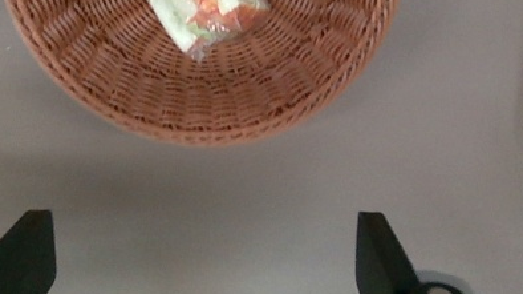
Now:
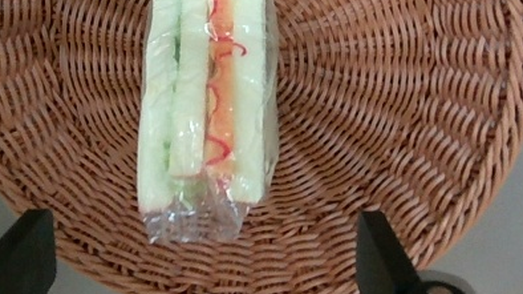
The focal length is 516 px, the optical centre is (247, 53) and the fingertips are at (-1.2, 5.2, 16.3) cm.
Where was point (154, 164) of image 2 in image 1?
[175, 25]
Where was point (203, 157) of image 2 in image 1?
[196, 4]
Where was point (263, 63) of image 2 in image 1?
out of view
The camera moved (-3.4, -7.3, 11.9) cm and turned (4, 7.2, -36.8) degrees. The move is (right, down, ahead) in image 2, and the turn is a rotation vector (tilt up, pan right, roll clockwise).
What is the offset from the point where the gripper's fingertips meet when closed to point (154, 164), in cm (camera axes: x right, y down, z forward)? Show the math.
In image 1: (175, 25)
Lens distortion: small
Without the rotation = (175, 25) rotated by (-4, -7.2, 36.8) degrees = (133, 0)
Shift in y = 0 - 164 = -164 px
Pixels from centre = 0 - 53 = -53 px
Depth = (focal length * move down - pixels from centre * move ahead) / shift = (516 * (-7.3) - (-53) * 11.9) / (-164) = (-3766.8 - (-630.7)) / (-164) = -3136.1 / (-164) = 19.1 cm
Right of the camera = (x - centre x) * depth / focal length = (154 - 247) * 19.1 / 516 = -3.4 cm
Down from the camera = (y - centre y) * depth / focal length = (164 - 53) * 19.1 / 516 = 4.1 cm
Offset = (right, down, depth) - fingertips = (-3.4, 4.1, 19.1) - (-1.2, 5.2, 16.3) = (-2.2, -1.1, 2.8) cm
Between the fingers? no
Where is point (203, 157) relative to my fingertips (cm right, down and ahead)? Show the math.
In image 1: (196, 4)
Lens distortion: small
Without the rotation = (196, 4) rotated by (-4, -7.2, 36.8) degrees = (163, -4)
Shift in y = -4 - 157 = -161 px
Pixels from centre = -4 - 53 = -57 px
Depth = (focal length * move down - pixels from centre * move ahead) / shift = (516 * (-7.3) - (-57) * 11.9) / (-161) = (-3766.8 - (-678.3)) / (-161) = -3088.5 / (-161) = 19.2 cm
Right of the camera = (x - centre x) * depth / focal length = (203 - 247) * 19.2 / 516 = -1.6 cm
Down from the camera = (y - centre y) * depth / focal length = (157 - 53) * 19.2 / 516 = 3.9 cm
Offset = (right, down, depth) - fingertips = (-1.6, 3.9, 19.2) - (-1.2, 5.2, 16.3) = (-0.4, -1.3, 2.9) cm
Between the fingers? no
